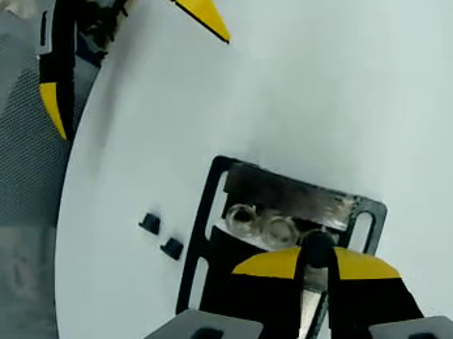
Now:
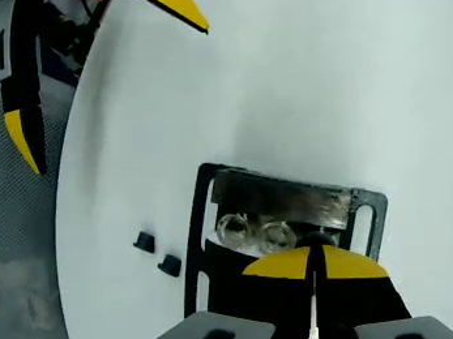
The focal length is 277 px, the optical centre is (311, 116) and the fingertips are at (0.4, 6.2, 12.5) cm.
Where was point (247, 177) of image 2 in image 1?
[258, 173]
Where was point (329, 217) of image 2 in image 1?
[332, 217]
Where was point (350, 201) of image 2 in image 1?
[352, 206]
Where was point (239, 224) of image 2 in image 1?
[247, 215]
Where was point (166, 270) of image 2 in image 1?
[167, 252]
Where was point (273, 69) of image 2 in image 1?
[289, 76]
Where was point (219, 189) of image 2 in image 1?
[232, 180]
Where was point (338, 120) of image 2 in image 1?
[348, 129]
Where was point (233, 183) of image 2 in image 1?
[245, 176]
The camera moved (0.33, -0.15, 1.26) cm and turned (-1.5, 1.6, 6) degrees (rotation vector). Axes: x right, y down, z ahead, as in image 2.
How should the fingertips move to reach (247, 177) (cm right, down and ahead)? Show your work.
In image 1: (258, 173)
Lens distortion: small
Without the rotation = (258, 173) rotated by (1.5, -1.6, -6) degrees = (256, 171)
Disparity in x = 256 - 247 = 9 px, too small to triangulate
Depth by eye ≈ 15.3 cm
Right of the camera = (x - centre x) · depth / focal length = (247 - 311) · 15.3 / 277 = -3.5 cm
Down from the camera = (y - centre y) · depth / focal length = (177 - 116) · 15.3 / 277 = 3.4 cm
From the fingertips = (right, down, depth) - fingertips = (-3.5, 3.4, 15.3) - (0.4, 6.2, 12.5) = (-3.9, -2.8, 2.8) cm
Would closing now pinch that exact spot? no
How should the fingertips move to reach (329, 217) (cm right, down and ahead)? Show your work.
In image 1: (332, 217)
Lens distortion: too large to triangulate
Depth by eye ≈ 14.3 cm
Right of the camera ≈ 1.0 cm
Down from the camera ≈ 5.4 cm
From the fingertips = (right, down, depth) - fingertips = (1.0, 5.4, 14.3) - (0.4, 6.2, 12.5) = (0.6, -0.8, 1.8) cm
Would closing now pinch that exact spot? no
